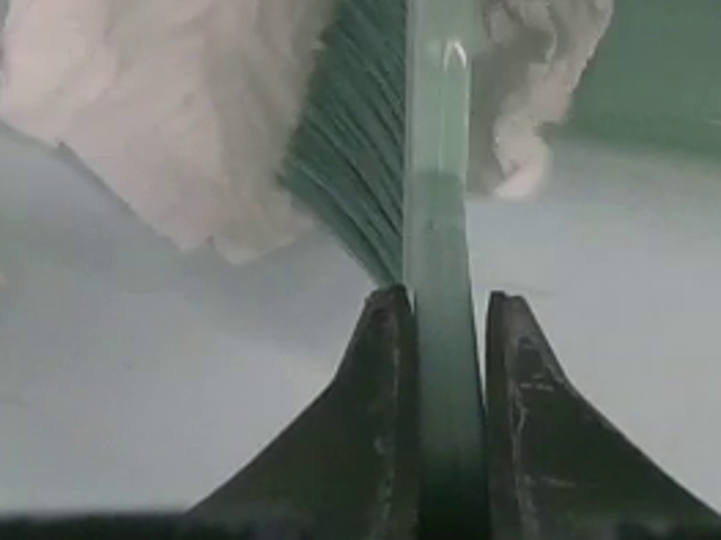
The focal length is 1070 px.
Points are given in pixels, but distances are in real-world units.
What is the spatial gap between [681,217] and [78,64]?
0.166m

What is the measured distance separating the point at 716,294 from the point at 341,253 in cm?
10.5

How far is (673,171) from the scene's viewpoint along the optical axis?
11.16 inches

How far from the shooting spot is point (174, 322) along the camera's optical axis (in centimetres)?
30.2

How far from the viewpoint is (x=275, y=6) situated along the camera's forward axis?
27.6cm

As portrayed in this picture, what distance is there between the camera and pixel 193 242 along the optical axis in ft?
0.969

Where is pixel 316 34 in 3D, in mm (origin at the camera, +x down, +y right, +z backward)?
(-62, -11, -278)

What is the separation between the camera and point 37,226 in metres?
0.297

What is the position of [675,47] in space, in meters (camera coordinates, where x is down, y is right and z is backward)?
(-0.059, 0.084, -0.274)

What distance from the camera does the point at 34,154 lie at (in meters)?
0.291

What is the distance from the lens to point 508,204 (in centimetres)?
28.8

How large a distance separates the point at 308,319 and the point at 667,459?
110 mm

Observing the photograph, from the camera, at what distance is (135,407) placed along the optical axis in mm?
310

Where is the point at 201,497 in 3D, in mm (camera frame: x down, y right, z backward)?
(63, -44, -316)

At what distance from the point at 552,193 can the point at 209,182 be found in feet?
0.301

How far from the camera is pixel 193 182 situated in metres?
0.289

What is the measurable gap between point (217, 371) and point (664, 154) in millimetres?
136

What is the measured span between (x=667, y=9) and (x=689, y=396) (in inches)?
4.29
